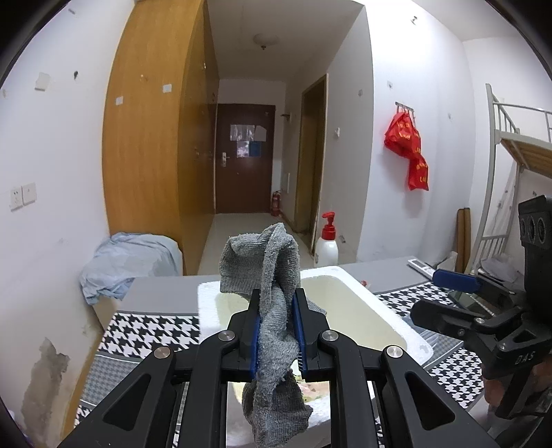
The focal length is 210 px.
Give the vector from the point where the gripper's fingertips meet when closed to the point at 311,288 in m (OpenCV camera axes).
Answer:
(0.041, 0.025, 0.122)

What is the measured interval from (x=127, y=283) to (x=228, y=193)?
306.6cm

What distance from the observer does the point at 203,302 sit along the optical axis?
191 mm

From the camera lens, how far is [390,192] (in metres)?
1.40

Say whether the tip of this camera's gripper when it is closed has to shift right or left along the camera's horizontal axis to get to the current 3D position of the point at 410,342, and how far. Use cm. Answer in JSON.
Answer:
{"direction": "right", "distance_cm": 11.6}

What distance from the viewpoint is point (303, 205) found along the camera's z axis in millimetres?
2908

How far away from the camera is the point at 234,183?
3.70m

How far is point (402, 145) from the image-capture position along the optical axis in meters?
1.17

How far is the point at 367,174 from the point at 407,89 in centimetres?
84.0

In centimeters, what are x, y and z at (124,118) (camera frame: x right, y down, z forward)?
(-99.5, -79.1, 93.8)

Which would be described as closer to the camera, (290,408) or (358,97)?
(290,408)

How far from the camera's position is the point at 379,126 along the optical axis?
3.926ft

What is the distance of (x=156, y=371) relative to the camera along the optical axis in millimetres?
54

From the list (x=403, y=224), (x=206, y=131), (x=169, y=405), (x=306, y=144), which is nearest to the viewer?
(x=169, y=405)

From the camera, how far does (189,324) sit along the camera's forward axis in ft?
1.18

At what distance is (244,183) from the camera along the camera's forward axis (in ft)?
12.26

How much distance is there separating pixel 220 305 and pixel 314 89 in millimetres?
2641

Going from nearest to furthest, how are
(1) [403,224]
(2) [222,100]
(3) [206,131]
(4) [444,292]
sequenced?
(4) [444,292] → (1) [403,224] → (3) [206,131] → (2) [222,100]

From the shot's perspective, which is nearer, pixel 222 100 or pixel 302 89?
pixel 302 89

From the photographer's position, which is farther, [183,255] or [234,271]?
[183,255]

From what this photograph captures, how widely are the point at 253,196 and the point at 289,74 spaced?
2355mm

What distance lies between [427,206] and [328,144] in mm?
1109

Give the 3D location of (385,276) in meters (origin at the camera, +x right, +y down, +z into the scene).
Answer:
(0.312, 0.107, 0.554)

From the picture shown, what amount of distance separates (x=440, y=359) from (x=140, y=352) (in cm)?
54.5

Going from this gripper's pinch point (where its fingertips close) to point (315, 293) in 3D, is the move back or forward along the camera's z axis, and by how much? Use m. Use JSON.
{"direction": "forward", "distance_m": 0.125}

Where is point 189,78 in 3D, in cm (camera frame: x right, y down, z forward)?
(-63.2, -116.0, 110.0)

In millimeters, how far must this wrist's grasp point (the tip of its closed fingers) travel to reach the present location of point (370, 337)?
131
